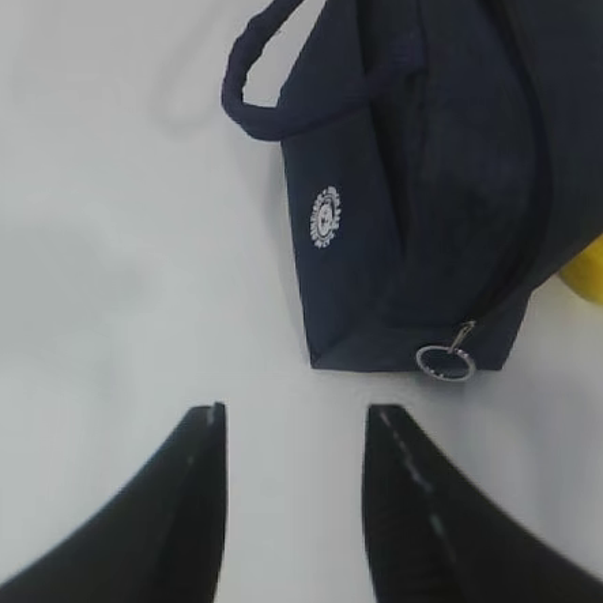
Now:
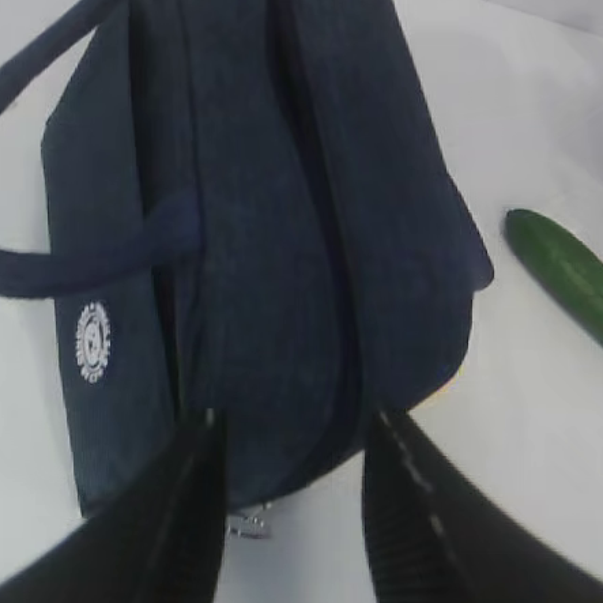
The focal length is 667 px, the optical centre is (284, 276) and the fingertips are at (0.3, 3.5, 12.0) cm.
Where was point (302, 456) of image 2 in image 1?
[502, 248]
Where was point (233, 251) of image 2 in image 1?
[449, 72]
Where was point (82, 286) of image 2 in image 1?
[334, 117]
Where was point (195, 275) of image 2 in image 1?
[421, 87]
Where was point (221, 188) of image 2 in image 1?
[438, 33]
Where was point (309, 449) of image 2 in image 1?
[510, 237]
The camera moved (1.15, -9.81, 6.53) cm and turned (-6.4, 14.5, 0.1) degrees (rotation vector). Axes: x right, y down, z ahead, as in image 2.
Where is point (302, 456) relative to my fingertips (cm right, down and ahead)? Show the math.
Match in image 1: (502, 248)
Lens distortion: small
Corrected for the turn = (502, 248) rotated by (6.4, -14.5, -0.1) degrees = (327, 175)
Shift in y = 175 − 456 = -281 px
Pixels from centre = 175 − 276 = -101 px
Depth = (focal length × move down − pixels from centre × move ahead) / shift = (667 × (-9.81) − (-101) × 6.53) / (-281) = (-6543.27 − (-659.53)) / (-281) = -5883.74 / (-281) = 20.9 cm
Right of the camera = (x − centre x) × depth / focal length = (302 − 284) × 20.9 / 667 = 0.6 cm
Down from the camera = (y − centre y) × depth / focal length = (456 − 276) × 20.9 / 667 = 5.6 cm
Offset = (right, down, depth) − fingertips = (0.6, 5.6, 20.9) − (0.3, 3.5, 12.0) = (0.3, 2.1, 8.9) cm
Is that point where the fingertips would close? no
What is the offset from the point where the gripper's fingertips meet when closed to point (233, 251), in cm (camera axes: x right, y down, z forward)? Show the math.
Match in image 1: (449, 72)
Lens distortion: small
Corrected for the turn = (449, 72) rotated by (6.4, -14.5, -0.1) degrees = (279, -6)
Shift in y = -6 − 251 = -257 px
Pixels from centre = -6 − 276 = -282 px
Depth = (focal length × move down − pixels from centre × move ahead) / shift = (667 × (-9.81) − (-282) × 6.53) / (-257) = (-6543.27 − (-1841.46)) / (-257) = -4701.81 / (-257) = 18.3 cm
Right of the camera = (x − centre x) × depth / focal length = (233 − 284) × 18.3 / 667 = -1.4 cm
Down from the camera = (y − centre y) × depth / focal length = (251 − 276) × 18.3 / 667 = -0.7 cm
Offset = (right, down, depth) − fingertips = (-1.4, -0.7, 18.3) − (0.3, 3.5, 12.0) = (-1.7, -4.2, 6.3) cm
Is that point where the fingertips would close? no
